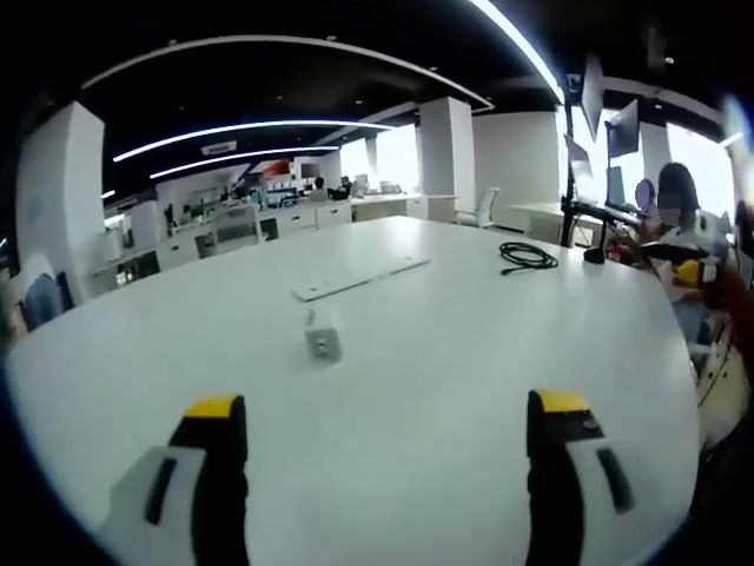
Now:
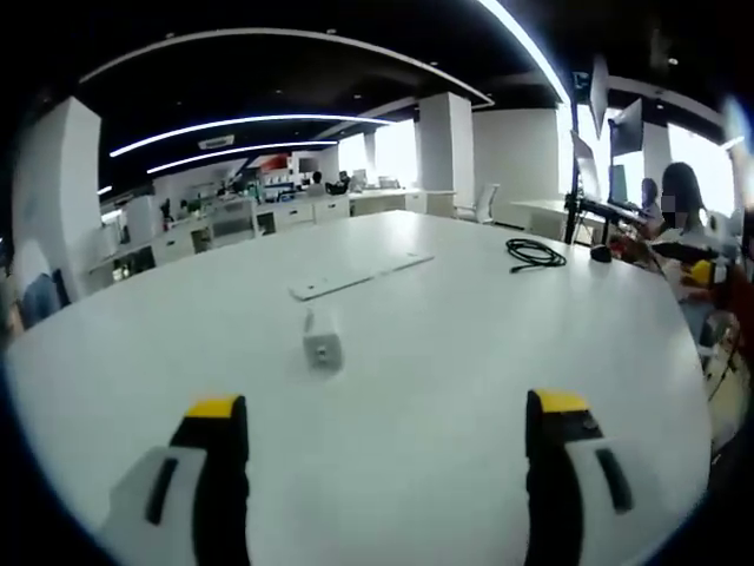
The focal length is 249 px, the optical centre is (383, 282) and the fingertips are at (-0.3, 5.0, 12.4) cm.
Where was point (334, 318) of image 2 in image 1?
[334, 319]
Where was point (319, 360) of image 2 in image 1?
[320, 359]
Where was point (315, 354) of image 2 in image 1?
[315, 353]
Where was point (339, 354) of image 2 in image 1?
[339, 354]
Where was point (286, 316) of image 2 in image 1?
[288, 317]
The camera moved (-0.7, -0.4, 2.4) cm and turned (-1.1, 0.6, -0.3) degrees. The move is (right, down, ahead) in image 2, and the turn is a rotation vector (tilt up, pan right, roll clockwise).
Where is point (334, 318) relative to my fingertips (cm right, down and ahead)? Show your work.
Match in image 1: (334, 319)
Lens distortion: small
With the camera's turn undone = (334, 319) rotated by (1.1, -0.6, 0.3) degrees = (331, 314)
Shift in y = 314 - 318 = -4 px, too small to triangulate
Depth ≈ 23.7 cm
Right of the camera = (x - centre x) * depth / focal length = (334 - 383) * 23.7 / 249 = -4.7 cm
Down from the camera = (y - centre y) * depth / focal length = (318 - 282) * 23.7 / 249 = 3.4 cm
From the fingertips = (right, down, depth) - fingertips = (-4.7, 3.4, 23.7) - (-0.3, 5.0, 12.4) = (-4.4, -1.6, 11.3) cm
If I closed now, would that point be between the fingertips? no
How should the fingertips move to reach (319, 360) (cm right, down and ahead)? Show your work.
Match in image 1: (320, 359)
Lens distortion: small
With the camera's turn undone = (320, 359) rotated by (1.1, -0.6, 0.3) degrees = (317, 354)
Shift in y = 354 - 360 = -6 px, too small to triangulate
Depth ≈ 22.0 cm
Right of the camera ≈ -5.9 cm
Down from the camera ≈ 7.2 cm
From the fingertips = (right, down, depth) - fingertips = (-5.9, 7.2, 22.0) - (-0.3, 5.0, 12.4) = (-5.6, 2.2, 9.6) cm
If I closed now, would that point be between the fingertips? no
